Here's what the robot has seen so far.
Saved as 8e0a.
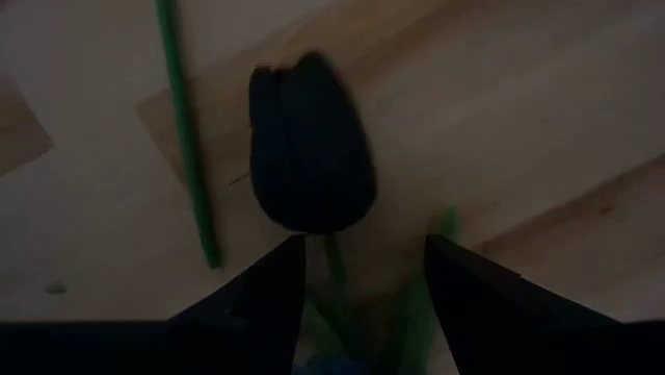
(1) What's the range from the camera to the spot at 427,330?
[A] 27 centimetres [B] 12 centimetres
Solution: B
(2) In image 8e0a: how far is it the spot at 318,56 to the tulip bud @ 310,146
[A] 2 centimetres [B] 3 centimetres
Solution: B
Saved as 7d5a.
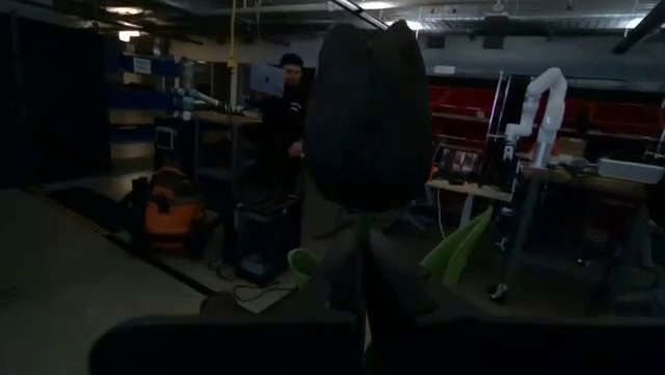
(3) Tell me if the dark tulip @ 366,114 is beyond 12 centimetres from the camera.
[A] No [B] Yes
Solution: A
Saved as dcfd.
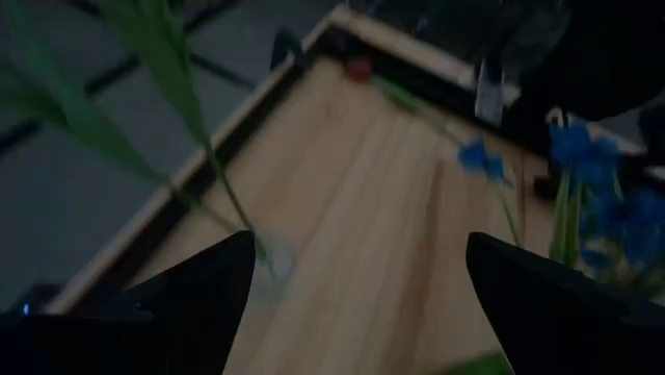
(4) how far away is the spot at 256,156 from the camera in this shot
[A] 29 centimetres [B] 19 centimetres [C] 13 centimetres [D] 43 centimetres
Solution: D
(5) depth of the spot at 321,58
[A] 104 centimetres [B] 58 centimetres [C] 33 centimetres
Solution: B
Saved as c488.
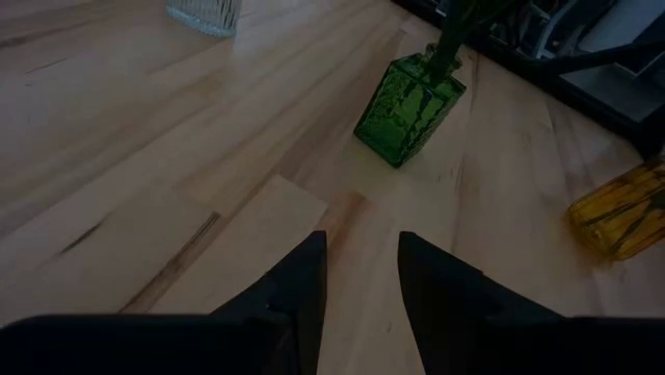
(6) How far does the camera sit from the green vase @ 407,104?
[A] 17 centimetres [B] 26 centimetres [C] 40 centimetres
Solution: B
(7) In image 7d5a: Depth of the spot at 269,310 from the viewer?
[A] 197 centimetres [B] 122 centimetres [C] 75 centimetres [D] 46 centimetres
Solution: A
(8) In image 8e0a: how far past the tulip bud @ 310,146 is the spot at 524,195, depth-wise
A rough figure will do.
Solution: 2 centimetres
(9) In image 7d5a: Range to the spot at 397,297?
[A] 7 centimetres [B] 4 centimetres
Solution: A
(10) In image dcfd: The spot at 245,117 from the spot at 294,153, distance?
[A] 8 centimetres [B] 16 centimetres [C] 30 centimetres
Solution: A
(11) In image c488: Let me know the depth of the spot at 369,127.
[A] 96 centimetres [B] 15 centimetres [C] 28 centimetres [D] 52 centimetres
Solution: C
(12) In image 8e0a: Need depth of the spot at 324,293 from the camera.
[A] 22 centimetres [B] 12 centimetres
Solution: B
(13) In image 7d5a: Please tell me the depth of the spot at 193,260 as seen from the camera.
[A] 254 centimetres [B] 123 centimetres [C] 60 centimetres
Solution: A
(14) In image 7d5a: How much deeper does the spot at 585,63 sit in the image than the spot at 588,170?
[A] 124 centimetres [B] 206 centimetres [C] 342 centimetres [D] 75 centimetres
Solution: B
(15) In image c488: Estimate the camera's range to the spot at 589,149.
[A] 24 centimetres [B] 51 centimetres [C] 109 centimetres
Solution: B
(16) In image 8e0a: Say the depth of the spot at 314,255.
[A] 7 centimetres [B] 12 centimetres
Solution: B
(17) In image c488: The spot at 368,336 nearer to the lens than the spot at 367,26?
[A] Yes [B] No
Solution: A
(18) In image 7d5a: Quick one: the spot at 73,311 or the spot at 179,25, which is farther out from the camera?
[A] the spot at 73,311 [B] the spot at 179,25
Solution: B
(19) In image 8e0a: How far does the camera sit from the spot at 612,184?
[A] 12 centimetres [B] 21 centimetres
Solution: A
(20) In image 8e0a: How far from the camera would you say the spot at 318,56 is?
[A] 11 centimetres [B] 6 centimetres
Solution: A
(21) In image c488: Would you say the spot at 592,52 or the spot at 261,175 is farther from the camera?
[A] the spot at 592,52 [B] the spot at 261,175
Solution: A
